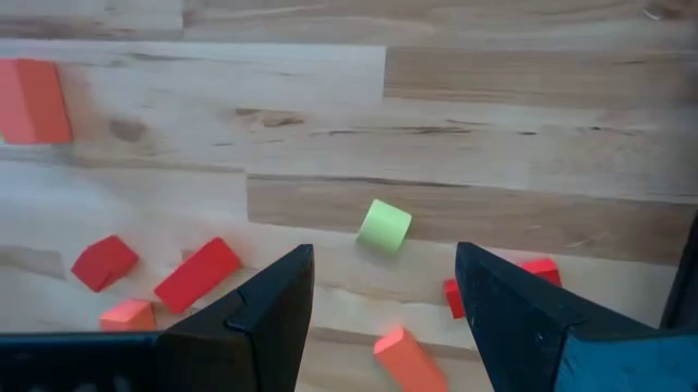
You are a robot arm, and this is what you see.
To be level with the green cube at x=383, y=227, the gripper must still advance 5.3 inches.
